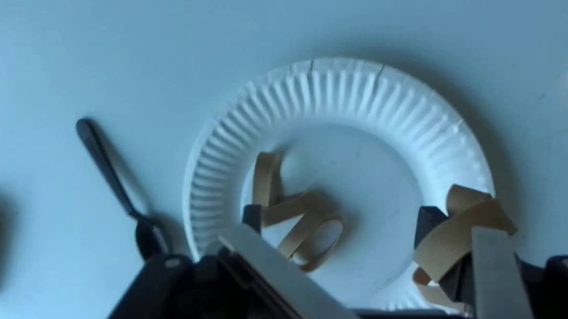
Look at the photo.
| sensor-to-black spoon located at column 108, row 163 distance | 33 centimeters |
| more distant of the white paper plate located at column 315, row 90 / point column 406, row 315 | The white paper plate located at column 315, row 90 |
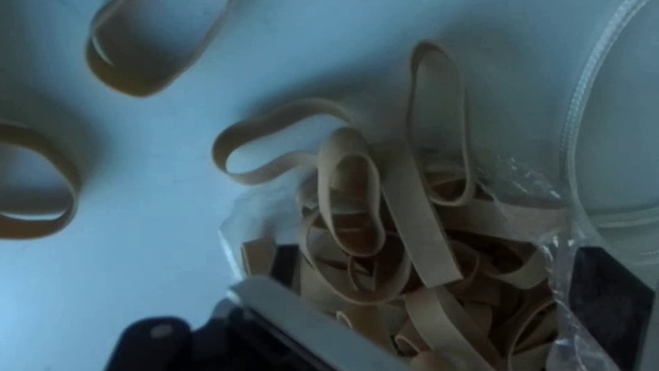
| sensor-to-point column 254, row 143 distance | 19 centimeters |
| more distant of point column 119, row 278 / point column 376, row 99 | Point column 119, row 278 |
